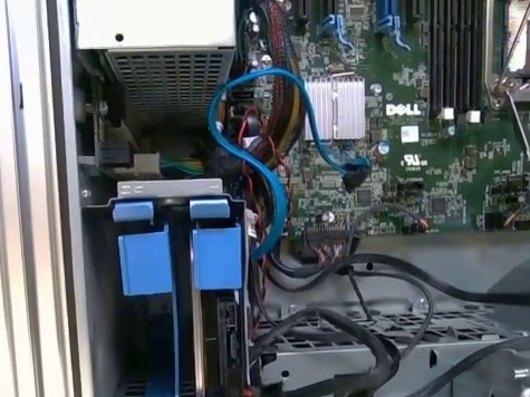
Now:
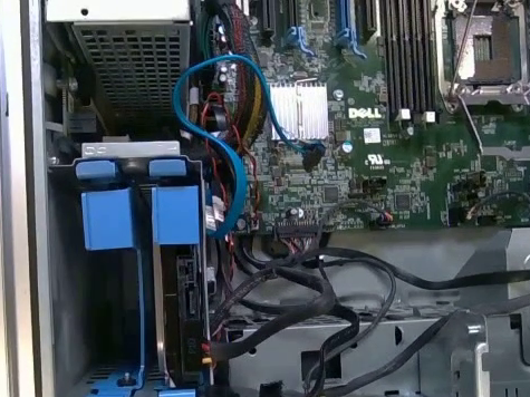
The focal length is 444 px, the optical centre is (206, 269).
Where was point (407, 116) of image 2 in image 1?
[451, 116]
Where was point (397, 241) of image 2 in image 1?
[429, 244]
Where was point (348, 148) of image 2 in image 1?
[384, 149]
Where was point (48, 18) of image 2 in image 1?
[79, 45]
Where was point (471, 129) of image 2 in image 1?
[517, 128]
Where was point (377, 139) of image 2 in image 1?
[415, 138]
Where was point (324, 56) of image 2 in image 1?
[362, 45]
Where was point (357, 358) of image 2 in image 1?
[390, 381]
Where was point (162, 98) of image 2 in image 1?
[192, 105]
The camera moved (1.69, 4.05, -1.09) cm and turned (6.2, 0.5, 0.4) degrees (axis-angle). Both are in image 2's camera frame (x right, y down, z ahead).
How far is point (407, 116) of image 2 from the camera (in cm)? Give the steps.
Same point in image 1: (451, 116)
Lens distortion: small
Corrected for the turn = (451, 116) rotated by (-6.2, -0.5, -0.4) degrees = (438, 167)
Shift in y = 167 - 116 = 51 px
Pixels from centre = 167 - 269 = -102 px
Depth = (focal length × move down - pixels from centre × move ahead) / shift = (444 × 4.05 - (-102) × (-1.09)) / 51 = (1798.2 - 111.18) / 51 = 1687.02 / 51 = 33.1 cm
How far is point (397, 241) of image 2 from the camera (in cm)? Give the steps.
Same point in image 1: (429, 244)
Lens distortion: small
Corrected for the turn = (429, 244) rotated by (-6.2, -0.5, -0.4) degrees = (424, 291)
Shift in y = 291 - 241 = 50 px
Pixels from centre = 291 - 269 = 22 px
Depth = (focal length × move down - pixels from centre × move ahead) / shift = (444 × 4.05 - 22 × (-1.09)) / 50 = (1798.2 - (-23.98)) / 50 = 1822.18 / 50 = 36.4 cm
